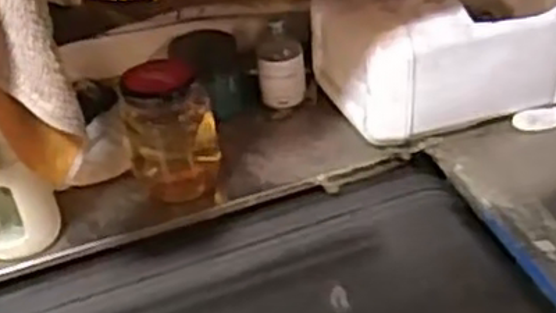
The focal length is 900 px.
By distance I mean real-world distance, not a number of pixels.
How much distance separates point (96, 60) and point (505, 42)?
418 millimetres

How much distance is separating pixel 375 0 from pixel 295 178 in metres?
0.193

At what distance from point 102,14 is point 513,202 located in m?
0.407

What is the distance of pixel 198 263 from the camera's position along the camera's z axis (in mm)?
811

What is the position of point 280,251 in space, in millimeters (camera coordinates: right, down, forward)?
(2, 85, 816)

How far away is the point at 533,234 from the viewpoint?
0.790 m

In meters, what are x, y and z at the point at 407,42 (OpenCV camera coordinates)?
(0.120, -0.105, 0.829)

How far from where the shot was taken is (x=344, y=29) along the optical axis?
3.019ft

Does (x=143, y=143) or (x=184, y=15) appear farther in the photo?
(x=184, y=15)

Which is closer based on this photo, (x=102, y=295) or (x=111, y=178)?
(x=102, y=295)

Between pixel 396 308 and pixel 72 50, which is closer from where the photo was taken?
pixel 396 308

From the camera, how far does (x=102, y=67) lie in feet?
3.126

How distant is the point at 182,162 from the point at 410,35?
24.3 cm

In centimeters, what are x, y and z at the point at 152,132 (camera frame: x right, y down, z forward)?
(-11.6, -2.2, 83.2)

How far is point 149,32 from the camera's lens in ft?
3.095

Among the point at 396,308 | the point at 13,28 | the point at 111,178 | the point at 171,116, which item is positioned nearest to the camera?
the point at 13,28

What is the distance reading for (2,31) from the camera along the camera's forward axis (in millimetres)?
572

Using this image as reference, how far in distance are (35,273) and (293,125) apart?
1.031 feet

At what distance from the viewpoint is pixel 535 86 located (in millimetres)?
895

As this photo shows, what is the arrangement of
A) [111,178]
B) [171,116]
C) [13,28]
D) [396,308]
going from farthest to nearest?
[111,178], [171,116], [396,308], [13,28]

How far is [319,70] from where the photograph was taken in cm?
97.3

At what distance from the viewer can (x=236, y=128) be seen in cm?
98.6

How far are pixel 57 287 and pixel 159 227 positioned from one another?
110mm
